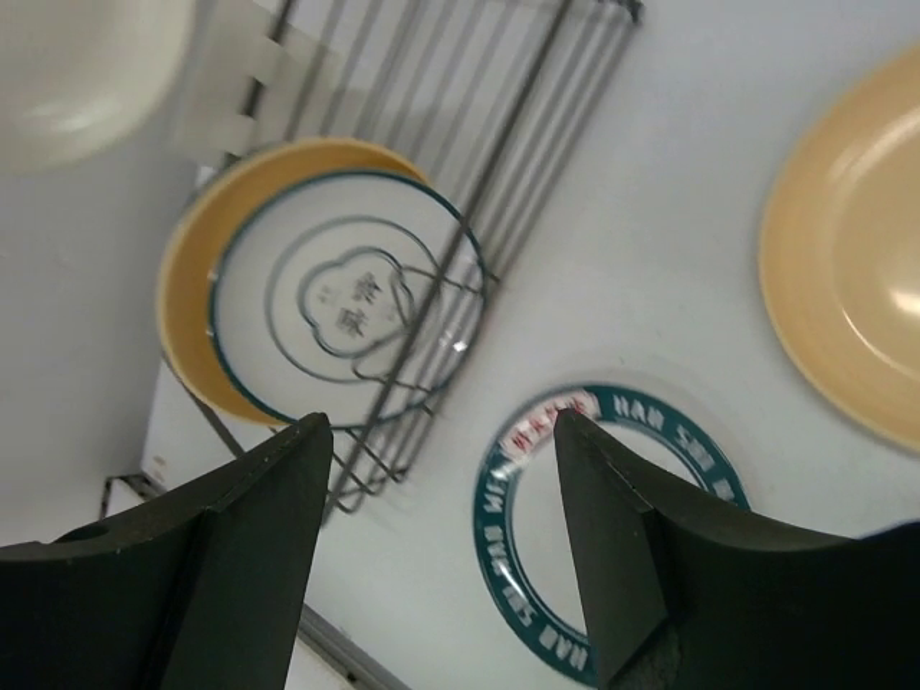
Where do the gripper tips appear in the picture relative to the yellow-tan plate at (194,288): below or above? Below
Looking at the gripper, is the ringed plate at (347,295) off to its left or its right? left
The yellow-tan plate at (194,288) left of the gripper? Yes
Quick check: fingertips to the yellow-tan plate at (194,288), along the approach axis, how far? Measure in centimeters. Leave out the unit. 15.2
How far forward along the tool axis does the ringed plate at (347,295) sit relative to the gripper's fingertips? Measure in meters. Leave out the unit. 0.186
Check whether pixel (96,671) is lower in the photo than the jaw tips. Yes
